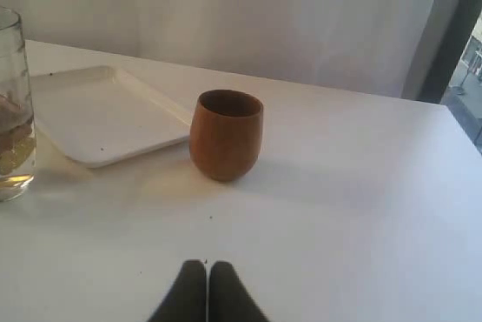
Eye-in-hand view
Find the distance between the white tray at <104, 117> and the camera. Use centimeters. Estimated at 53.3 centimeters.
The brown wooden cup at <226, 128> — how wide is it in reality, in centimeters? Looks like 7.1 centimeters.
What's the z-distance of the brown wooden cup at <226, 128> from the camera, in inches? The brown wooden cup at <226, 128> sits about 15.7 inches away.
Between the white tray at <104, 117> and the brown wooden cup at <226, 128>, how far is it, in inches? Approximately 7.9 inches.
